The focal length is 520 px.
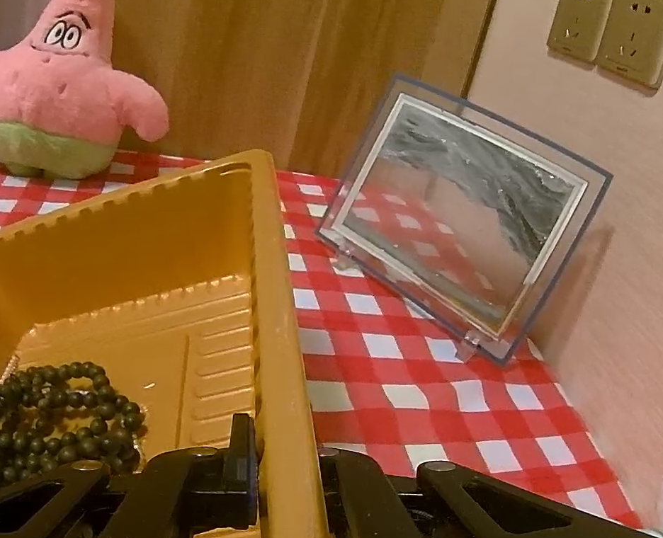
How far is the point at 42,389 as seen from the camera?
0.733 feet

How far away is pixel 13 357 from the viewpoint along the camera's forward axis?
0.270 metres

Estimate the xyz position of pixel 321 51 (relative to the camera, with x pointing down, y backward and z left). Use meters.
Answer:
(-0.253, -0.579, 0.006)

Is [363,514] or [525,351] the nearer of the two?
[363,514]

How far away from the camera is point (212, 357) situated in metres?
0.233

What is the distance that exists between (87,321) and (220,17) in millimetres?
403

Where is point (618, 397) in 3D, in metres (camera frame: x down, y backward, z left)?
(0.093, -0.354, -0.223)

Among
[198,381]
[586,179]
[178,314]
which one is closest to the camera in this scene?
[198,381]

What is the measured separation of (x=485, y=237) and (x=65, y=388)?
32.1 cm

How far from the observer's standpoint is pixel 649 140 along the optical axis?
1.165 ft

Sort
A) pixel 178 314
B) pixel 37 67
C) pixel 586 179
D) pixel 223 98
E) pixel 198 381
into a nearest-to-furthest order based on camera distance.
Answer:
pixel 198 381, pixel 178 314, pixel 586 179, pixel 37 67, pixel 223 98

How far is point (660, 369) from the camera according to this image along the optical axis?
321 mm

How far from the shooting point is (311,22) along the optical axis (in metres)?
0.559

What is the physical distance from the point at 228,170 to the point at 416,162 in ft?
0.727

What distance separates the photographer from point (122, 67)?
536 mm

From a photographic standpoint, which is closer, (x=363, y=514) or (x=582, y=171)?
(x=363, y=514)

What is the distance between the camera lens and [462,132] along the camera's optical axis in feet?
1.388

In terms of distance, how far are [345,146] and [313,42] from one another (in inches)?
5.48

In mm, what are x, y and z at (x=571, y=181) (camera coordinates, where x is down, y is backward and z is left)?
(-68, -372, -185)

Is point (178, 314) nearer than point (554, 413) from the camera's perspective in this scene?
Yes

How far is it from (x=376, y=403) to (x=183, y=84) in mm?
424

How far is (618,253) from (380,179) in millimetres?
216

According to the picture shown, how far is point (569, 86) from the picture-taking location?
1.489 ft
